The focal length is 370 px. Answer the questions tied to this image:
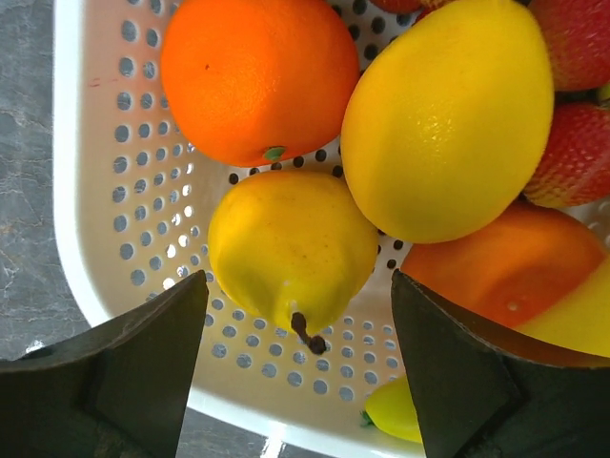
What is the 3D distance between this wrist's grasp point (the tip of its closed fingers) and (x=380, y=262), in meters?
0.064

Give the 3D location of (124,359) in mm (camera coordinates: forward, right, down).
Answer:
(80, -39, 28)

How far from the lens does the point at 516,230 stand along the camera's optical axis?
0.462 ft

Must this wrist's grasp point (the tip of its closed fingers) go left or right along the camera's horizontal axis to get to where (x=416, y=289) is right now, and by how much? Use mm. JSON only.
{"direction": "right", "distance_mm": 38}

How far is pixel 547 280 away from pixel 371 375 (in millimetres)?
83

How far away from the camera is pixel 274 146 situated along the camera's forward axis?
0.427 ft

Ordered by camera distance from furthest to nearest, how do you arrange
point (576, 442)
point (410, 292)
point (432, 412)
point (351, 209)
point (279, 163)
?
point (279, 163) > point (351, 209) > point (410, 292) > point (432, 412) > point (576, 442)

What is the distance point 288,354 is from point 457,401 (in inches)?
3.69

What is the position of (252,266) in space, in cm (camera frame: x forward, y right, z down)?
(13.4, -1.8, 1.3)

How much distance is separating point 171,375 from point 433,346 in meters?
0.075

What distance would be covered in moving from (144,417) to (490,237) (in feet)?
0.430

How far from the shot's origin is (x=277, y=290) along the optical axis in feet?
0.416

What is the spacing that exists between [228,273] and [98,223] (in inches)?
1.94

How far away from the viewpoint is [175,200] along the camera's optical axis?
0.171 m

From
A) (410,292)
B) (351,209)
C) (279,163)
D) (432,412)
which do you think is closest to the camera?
(432,412)

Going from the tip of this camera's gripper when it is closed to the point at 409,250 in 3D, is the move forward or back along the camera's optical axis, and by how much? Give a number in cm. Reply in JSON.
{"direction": "forward", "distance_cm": 4.2}

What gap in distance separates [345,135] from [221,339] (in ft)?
0.334

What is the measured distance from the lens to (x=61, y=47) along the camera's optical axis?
10.7 centimetres

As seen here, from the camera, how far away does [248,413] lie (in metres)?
0.143

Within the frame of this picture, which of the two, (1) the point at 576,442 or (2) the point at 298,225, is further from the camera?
(2) the point at 298,225

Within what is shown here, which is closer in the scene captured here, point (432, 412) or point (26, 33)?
point (432, 412)

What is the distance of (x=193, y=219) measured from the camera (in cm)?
18.3

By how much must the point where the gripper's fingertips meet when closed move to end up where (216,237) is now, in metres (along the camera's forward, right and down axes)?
(0.000, -0.033, -0.018)

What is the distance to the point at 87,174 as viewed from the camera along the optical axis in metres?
0.123

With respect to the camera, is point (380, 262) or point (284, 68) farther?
point (380, 262)

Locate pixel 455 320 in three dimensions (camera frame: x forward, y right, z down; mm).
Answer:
(94, 39, 23)

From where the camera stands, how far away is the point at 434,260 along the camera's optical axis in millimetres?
156
